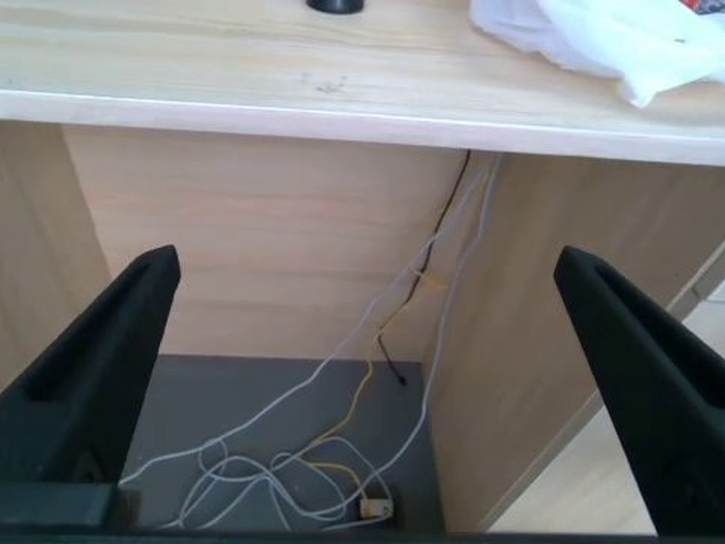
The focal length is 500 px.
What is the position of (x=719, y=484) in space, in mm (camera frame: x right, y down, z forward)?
(55, 33, 79)

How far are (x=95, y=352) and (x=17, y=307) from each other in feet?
2.536

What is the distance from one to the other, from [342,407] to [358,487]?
0.621 feet

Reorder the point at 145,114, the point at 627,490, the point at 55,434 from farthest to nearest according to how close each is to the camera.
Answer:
the point at 627,490 → the point at 145,114 → the point at 55,434

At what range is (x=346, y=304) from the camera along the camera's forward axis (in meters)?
1.150

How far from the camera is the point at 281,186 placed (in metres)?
0.916

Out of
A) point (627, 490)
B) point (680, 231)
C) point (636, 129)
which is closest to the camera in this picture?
point (636, 129)

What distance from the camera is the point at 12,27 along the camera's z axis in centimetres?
34.2

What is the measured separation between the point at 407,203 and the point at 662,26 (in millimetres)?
648

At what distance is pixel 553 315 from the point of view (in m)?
0.665

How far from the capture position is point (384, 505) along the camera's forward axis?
1073mm

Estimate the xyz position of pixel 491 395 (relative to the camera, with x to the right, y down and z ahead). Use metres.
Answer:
(0.219, 0.213, 0.859)

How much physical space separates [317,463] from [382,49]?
3.130 feet

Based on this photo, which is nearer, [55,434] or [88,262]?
[55,434]

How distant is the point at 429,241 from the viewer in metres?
1.021

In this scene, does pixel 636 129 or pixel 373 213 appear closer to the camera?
pixel 636 129

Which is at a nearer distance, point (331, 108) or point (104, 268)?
point (331, 108)

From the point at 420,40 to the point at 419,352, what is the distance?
97.4 centimetres

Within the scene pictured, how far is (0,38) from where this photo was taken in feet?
1.073

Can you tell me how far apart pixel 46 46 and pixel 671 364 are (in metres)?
0.399

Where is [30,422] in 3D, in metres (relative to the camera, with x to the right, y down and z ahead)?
(-0.051, 0.023, 0.073)

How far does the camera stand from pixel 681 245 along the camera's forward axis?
1.514ft

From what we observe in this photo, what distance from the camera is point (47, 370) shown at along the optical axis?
84 millimetres
